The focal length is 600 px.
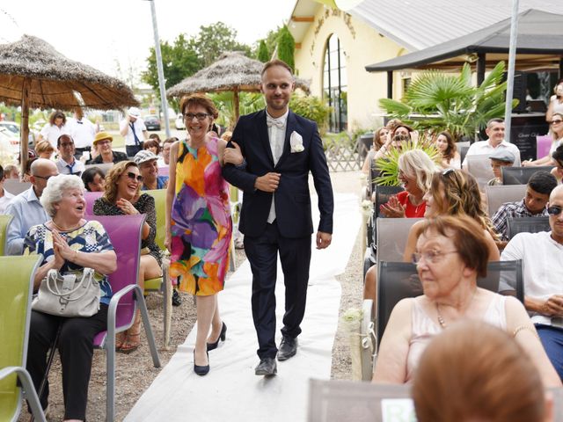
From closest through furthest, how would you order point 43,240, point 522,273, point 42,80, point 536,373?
point 536,373 → point 522,273 → point 43,240 → point 42,80

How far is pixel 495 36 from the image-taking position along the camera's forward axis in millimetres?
10656

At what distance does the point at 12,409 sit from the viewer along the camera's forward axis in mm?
2830

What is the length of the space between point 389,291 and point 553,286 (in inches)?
41.5

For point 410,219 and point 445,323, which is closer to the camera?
point 445,323

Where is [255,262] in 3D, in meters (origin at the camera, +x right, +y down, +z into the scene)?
(-0.18, 0.36, 4.25)

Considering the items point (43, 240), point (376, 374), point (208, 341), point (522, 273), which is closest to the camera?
point (376, 374)

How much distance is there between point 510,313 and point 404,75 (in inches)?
813

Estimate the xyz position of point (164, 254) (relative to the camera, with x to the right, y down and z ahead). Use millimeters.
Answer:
(-1017, 380, 5254)

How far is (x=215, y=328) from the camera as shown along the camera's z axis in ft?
15.7

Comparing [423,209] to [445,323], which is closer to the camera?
[445,323]

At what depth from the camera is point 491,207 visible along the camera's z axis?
496 centimetres

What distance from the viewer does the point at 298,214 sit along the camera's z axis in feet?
13.7

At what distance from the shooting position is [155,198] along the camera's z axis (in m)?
5.69

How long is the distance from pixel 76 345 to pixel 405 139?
16.3 ft

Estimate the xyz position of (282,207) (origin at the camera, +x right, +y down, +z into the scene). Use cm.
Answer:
(1, -3, 415)

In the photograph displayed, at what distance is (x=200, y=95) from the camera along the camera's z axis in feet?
14.1

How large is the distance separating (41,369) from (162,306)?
2490 mm

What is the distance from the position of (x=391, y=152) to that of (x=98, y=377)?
3692 mm

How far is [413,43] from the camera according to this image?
1848 centimetres

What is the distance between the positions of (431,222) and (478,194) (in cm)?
115

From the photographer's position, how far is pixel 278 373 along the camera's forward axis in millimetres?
4344

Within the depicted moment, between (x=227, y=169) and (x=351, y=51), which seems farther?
(x=351, y=51)
